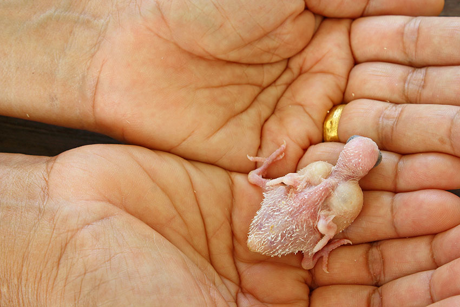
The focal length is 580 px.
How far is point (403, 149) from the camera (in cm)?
25.8
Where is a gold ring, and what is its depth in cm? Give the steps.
Position in the image: (332, 124)
Edge pixels: (328, 141), (337, 105)
Span in the image = √((337 − 328)² + (141 − 105)²) = 37 px
Real span ≈ 1.8 cm
Depth = focal length × real span ÷ span in the image = 580 × 1.8 ÷ 37 = 28.2 cm
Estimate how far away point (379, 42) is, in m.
0.277
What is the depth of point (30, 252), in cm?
21.3
